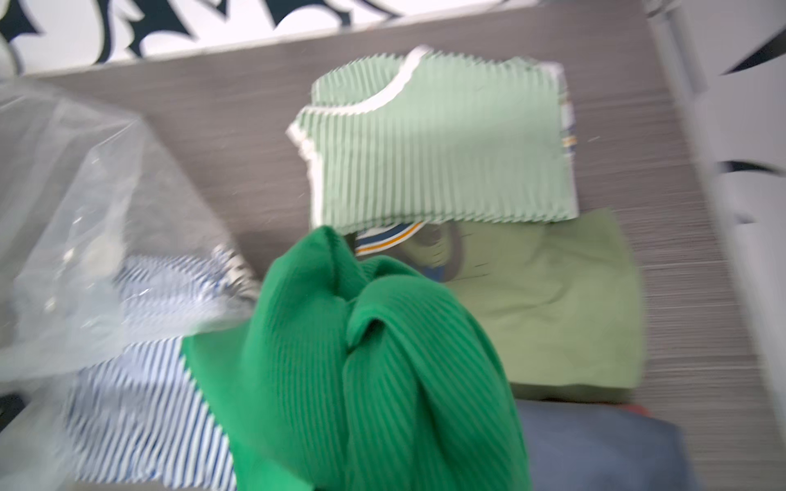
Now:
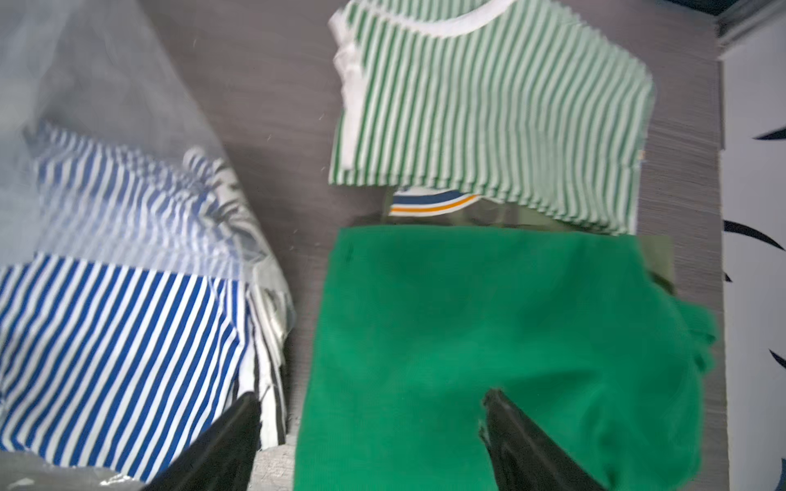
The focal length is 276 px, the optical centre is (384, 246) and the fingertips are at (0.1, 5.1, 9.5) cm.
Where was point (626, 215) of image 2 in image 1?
[563, 200]
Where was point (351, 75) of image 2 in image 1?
[310, 161]
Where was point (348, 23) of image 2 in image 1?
[300, 128]
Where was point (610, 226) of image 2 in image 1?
[547, 215]
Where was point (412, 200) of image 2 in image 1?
[371, 239]
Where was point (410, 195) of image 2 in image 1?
[369, 236]
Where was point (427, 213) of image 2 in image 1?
[385, 246]
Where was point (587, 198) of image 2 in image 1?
[520, 197]
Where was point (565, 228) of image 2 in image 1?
[512, 227]
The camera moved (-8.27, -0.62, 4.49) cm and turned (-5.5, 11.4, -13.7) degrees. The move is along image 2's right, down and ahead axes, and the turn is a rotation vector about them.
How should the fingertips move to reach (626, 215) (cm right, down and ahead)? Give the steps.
Same point in image 1: (563, 200)
Lens distortion: small
With the camera's turn undone = (563, 200) rotated by (5.5, -11.4, 13.7) degrees = (503, 213)
Disparity in x = 503 - 626 = -123 px
Pixels from centre = 503 - 384 = 119 px
Depth = (focal length · move right - pixels from centre · move ahead) / disparity = (276 · (-8.27) - 119 · 4.49) / (-123) = (-2282.52 - 534.31) / (-123) = -2816.83 / (-123) = 22.9 cm
Right of the camera ≈ 20.2 cm
Down from the camera ≈ -2.4 cm
Offset = (right, down, depth) - fingertips = (20.2, -2.4, 22.9) - (0.1, 5.1, 9.5) = (20.1, -7.5, 13.4) cm
Between the fingers? no
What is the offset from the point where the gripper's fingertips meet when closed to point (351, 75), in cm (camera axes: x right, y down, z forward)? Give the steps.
Same point in image 1: (310, 161)
Lens distortion: small
With the camera's turn undone = (310, 161) rotated by (5.5, -11.4, 13.7) degrees = (272, 100)
Disparity in x = 272 - 351 = -79 px
Pixels from centre = 272 - 384 = -112 px
Depth = (focal length · move right - pixels from centre · move ahead) / disparity = (276 · (-8.27) - (-112) · 4.49) / (-79) = (-2282.52 - (-502.88)) / (-79) = -1779.64 / (-79) = 22.5 cm
Right of the camera ≈ -2.7 cm
Down from the camera ≈ -13.1 cm
Offset = (right, down, depth) - fingertips = (-2.7, -13.1, 22.5) - (0.1, 5.1, 9.5) = (-2.8, -18.2, 13.0) cm
Between the fingers? no
